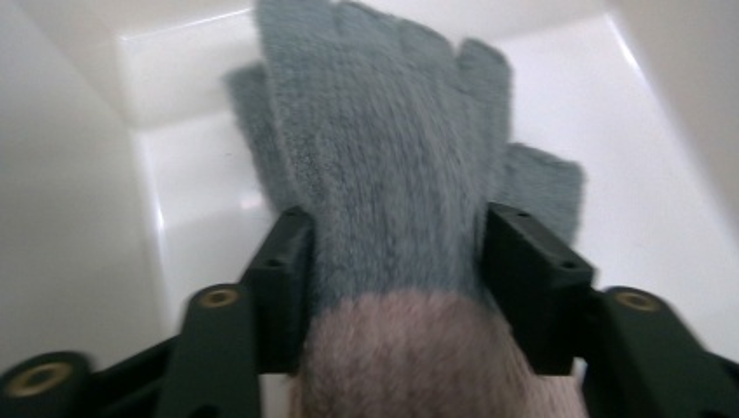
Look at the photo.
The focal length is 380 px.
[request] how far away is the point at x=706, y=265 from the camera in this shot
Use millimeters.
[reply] 140mm
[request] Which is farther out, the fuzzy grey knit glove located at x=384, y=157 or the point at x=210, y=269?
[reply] The point at x=210, y=269
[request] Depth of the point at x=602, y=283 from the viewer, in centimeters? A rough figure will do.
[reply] 14cm
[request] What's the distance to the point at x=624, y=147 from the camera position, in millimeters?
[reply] 150mm
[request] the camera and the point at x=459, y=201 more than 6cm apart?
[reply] Yes
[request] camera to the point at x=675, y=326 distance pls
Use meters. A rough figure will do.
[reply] 0.06m
